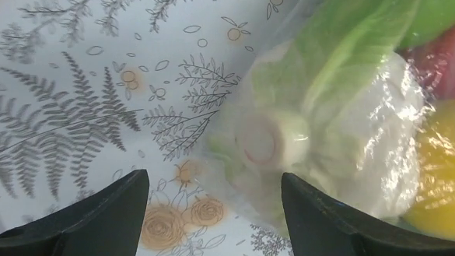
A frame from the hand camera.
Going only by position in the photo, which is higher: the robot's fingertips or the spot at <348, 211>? The robot's fingertips.
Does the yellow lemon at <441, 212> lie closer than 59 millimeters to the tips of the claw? No.
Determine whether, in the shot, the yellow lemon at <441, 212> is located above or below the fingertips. Below.
